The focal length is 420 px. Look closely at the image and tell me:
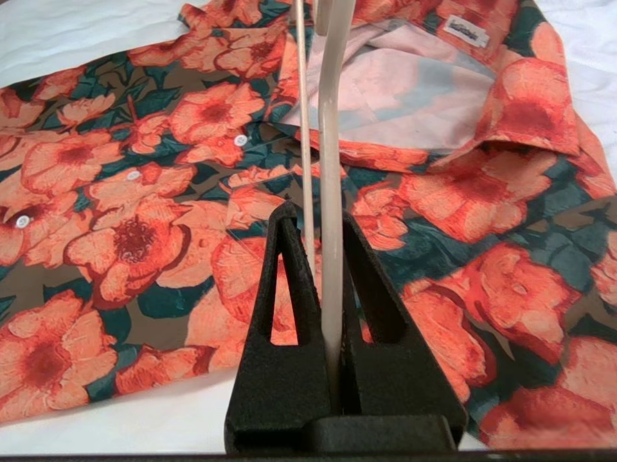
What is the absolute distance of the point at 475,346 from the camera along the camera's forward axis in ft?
0.727

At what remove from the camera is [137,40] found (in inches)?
22.36

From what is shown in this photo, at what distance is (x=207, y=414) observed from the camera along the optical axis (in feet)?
0.793

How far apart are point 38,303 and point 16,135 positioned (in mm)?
259

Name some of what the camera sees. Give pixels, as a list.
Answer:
- thin cream hanger [330,129]

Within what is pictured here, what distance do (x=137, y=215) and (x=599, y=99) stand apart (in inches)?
15.13

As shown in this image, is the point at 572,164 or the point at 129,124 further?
the point at 129,124

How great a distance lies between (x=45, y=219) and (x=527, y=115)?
0.399m

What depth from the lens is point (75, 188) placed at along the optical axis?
0.373 metres

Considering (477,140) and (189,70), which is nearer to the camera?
(477,140)

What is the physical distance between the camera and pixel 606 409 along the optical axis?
0.192 m

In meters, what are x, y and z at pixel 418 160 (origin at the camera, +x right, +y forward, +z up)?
(0.085, 0.326, 0.055)

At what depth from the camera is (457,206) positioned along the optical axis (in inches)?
11.54

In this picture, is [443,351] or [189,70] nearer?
[443,351]

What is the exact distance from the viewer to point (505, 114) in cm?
29.2

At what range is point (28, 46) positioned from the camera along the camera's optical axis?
1.981 feet

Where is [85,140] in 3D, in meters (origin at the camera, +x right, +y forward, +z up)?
(-0.241, 0.430, 0.098)

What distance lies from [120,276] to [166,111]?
219 mm
